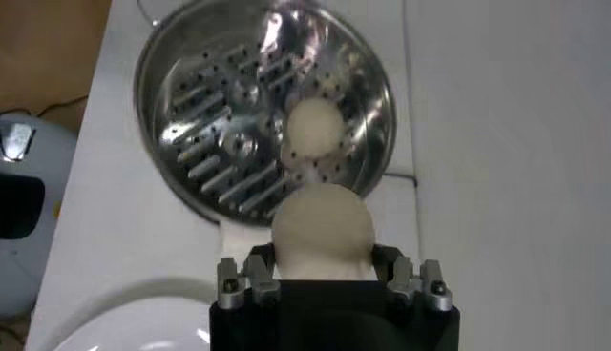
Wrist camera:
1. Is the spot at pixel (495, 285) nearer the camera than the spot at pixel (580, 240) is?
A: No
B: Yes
A: No
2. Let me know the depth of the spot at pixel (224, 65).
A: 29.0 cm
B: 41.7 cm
B: 41.7 cm
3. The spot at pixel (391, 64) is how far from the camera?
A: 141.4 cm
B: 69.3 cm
B: 69.3 cm
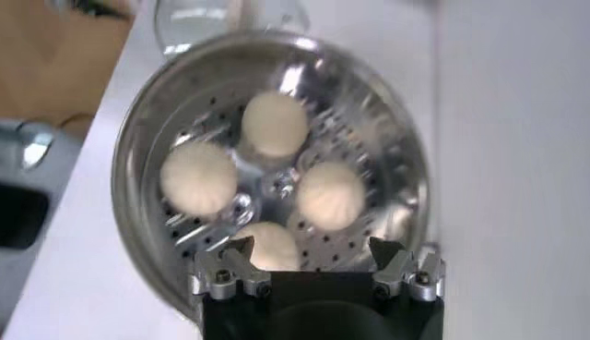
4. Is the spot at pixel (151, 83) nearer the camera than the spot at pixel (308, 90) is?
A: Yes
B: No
A: Yes
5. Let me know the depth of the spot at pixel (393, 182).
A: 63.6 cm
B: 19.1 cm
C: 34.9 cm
C: 34.9 cm
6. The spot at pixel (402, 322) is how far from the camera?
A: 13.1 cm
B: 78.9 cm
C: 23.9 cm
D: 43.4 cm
A: 13.1 cm
